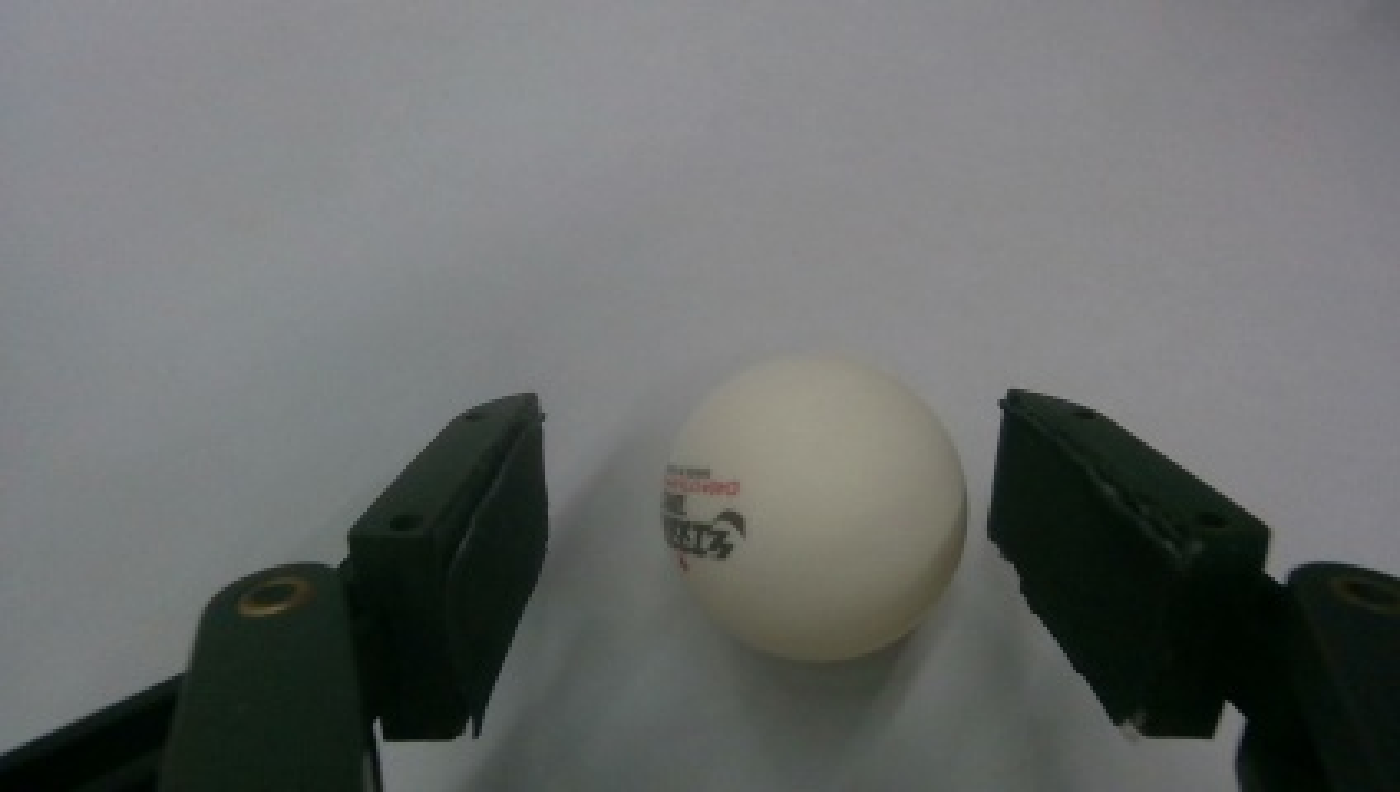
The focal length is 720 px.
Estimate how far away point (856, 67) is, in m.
0.184
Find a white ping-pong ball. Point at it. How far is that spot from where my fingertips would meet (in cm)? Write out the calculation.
Where the fingertips would meet: at (761, 444), depth ≈ 11.4 cm
White ping-pong ball: at (817, 509), depth ≈ 8.0 cm
Ahead = object depth - fingertip depth = 8.0 - 11.4 = -3.4 cm
Right of the fingertips ≈ 0.3 cm
Down from the fingertips ≈ 0.5 cm
Total distance = √(ahead² + right² + down²) = √((-3.4)² + 0.3² + 0.5²) = 3.4 cm
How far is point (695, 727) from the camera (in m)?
0.102
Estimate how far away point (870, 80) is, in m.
0.182
